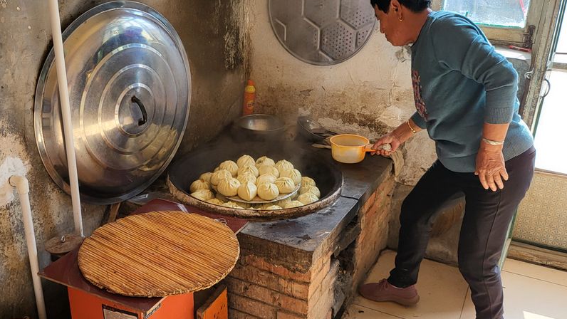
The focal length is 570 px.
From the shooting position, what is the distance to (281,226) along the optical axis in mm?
2692

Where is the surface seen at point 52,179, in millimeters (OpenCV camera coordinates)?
(-1040, 88, 2489)

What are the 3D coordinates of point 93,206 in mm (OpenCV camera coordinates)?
(-954, 238, 2786)

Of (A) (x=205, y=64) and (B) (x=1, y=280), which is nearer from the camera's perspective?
(B) (x=1, y=280)

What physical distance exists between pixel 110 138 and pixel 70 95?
32 centimetres

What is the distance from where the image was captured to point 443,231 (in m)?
3.87

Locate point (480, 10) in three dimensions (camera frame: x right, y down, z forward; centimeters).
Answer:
(117, -89, 347)

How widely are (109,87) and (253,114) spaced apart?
150cm

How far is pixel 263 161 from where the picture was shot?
3294 millimetres

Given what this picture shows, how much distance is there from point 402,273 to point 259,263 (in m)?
1.12

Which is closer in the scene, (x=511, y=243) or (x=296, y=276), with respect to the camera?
(x=296, y=276)

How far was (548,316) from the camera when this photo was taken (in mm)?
3424

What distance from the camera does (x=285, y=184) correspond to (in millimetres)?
3046

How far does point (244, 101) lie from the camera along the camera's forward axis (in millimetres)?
3999

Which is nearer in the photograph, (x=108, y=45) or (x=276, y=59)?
(x=108, y=45)

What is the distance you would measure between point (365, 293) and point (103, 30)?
7.07 feet

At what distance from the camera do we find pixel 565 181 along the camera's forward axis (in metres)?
3.83

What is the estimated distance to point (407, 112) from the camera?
144 inches

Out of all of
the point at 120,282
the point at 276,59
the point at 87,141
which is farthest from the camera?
the point at 276,59

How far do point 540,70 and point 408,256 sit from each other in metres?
1.30

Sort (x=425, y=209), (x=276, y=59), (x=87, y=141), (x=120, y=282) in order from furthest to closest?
1. (x=276, y=59)
2. (x=425, y=209)
3. (x=87, y=141)
4. (x=120, y=282)

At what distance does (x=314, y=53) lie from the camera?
3.76m

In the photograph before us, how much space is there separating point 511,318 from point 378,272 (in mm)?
843
